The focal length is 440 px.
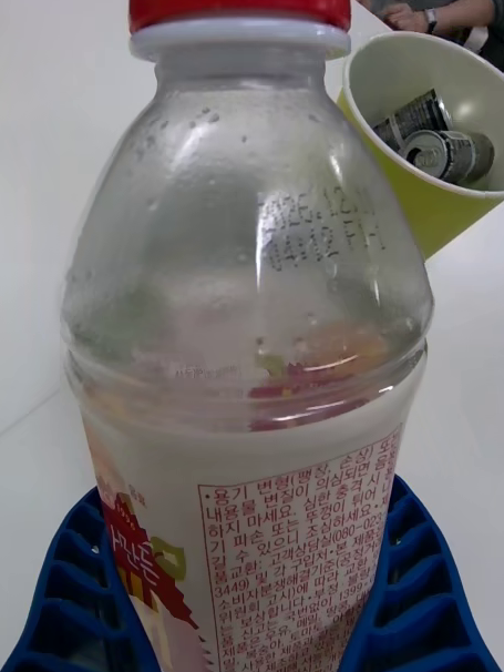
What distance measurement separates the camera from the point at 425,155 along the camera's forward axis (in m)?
0.414

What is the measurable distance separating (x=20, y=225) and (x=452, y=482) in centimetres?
57.9

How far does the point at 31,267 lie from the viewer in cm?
48.5

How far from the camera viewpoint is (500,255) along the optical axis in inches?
25.83

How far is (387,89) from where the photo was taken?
0.471 m

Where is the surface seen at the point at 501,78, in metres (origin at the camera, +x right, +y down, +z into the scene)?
(0.254, -0.263, 0.439)

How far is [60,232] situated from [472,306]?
1.796 ft

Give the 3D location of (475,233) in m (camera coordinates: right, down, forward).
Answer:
(0.344, -0.158, 0.664)

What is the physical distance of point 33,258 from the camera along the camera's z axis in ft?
1.607

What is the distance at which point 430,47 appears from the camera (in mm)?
443

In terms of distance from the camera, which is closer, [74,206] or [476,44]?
[74,206]

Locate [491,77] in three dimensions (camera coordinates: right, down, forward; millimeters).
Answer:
(246, -266, 444)

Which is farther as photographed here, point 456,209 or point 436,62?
point 436,62

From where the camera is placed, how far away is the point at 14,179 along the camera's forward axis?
20.64 inches

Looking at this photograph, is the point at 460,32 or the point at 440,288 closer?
the point at 440,288

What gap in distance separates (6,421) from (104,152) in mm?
359

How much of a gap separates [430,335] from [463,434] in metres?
0.130

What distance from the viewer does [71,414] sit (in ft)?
1.425

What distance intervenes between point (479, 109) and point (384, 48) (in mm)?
123

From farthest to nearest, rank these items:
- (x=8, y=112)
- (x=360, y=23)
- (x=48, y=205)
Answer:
1. (x=360, y=23)
2. (x=8, y=112)
3. (x=48, y=205)

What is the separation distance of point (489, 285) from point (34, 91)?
2.255 ft

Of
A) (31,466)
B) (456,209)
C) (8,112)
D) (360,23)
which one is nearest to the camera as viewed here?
(456,209)

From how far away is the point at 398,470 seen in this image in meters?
0.486
